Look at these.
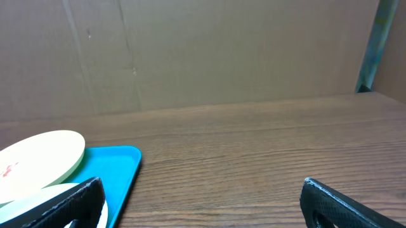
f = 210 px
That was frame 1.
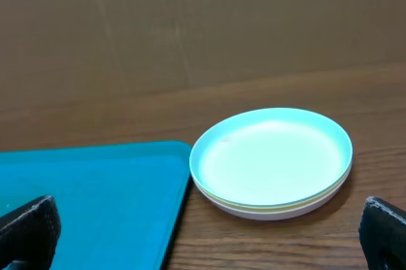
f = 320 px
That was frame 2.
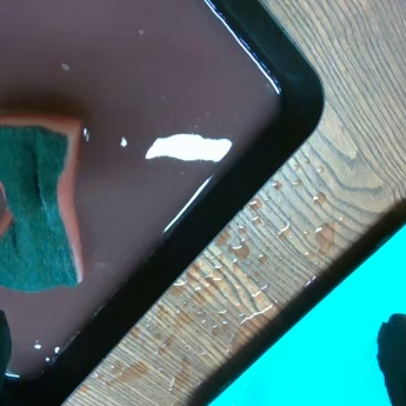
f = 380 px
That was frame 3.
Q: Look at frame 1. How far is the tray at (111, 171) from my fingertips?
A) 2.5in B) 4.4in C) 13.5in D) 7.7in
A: C
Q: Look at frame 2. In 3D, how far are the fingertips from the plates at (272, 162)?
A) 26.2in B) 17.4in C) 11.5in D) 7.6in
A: C
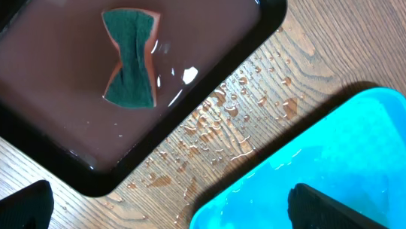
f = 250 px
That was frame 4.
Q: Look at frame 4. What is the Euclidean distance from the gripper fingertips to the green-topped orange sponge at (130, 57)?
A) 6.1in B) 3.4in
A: A
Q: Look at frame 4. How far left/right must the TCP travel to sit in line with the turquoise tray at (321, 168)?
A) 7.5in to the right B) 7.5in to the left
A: A
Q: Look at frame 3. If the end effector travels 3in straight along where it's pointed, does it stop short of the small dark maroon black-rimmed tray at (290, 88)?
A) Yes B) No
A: A
